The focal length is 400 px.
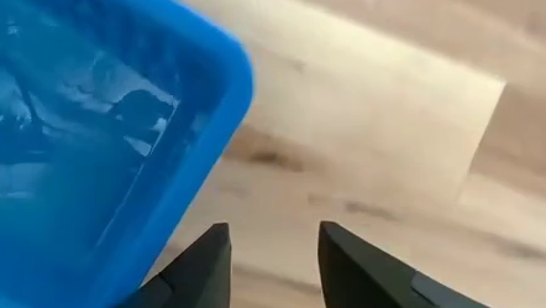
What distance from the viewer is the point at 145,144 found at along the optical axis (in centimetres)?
13.6

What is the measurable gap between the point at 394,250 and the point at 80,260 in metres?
0.114

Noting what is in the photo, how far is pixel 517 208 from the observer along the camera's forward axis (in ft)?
0.495

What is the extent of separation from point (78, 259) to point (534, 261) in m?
0.167

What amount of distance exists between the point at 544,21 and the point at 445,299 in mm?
122

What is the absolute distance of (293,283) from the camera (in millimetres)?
147

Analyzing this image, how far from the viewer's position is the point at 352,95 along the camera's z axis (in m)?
0.142

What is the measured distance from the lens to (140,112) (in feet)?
0.443

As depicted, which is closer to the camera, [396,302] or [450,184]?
[396,302]

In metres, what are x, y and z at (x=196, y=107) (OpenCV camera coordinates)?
(-0.026, -0.016, 0.137)

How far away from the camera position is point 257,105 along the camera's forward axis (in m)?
0.140

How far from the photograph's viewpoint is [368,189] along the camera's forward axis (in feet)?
0.479

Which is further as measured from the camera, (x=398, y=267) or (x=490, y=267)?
(x=490, y=267)

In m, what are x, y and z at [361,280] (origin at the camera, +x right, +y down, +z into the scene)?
(0.017, 0.024, 0.077)

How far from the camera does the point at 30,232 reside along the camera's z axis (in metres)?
0.136

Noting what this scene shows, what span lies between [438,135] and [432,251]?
0.138ft

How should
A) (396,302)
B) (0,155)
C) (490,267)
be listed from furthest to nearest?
(490,267) > (0,155) > (396,302)

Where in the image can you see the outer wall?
[159, 231]
